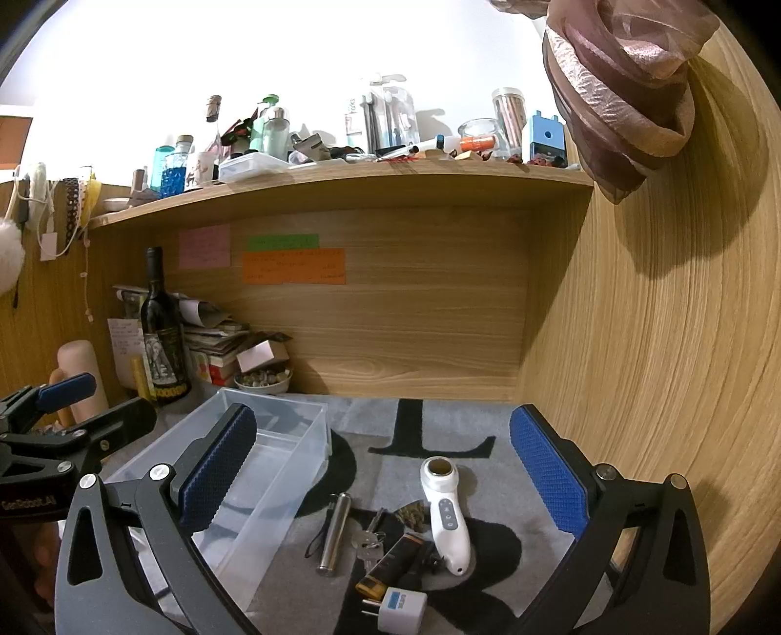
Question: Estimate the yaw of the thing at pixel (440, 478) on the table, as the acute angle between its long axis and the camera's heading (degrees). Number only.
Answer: 6

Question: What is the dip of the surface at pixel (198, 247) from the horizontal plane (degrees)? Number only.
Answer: 90

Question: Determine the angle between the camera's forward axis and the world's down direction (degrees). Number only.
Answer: 77

